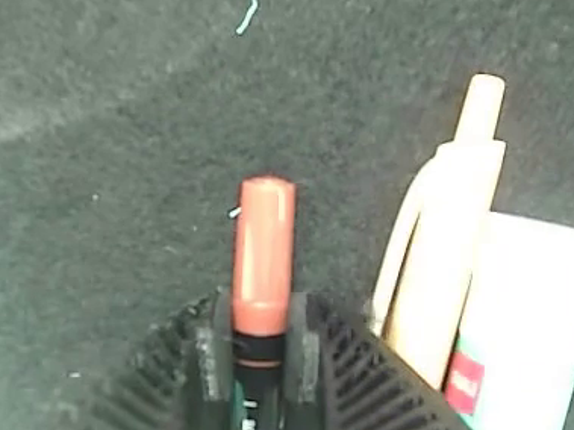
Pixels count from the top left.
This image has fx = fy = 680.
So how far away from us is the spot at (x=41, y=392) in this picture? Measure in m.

0.128 m

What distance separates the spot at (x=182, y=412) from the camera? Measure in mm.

108 mm

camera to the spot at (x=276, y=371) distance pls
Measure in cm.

13.2 cm

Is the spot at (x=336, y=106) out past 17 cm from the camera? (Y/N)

N

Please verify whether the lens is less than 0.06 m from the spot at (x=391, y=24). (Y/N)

N

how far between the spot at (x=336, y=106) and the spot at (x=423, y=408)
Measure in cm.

5.3 cm

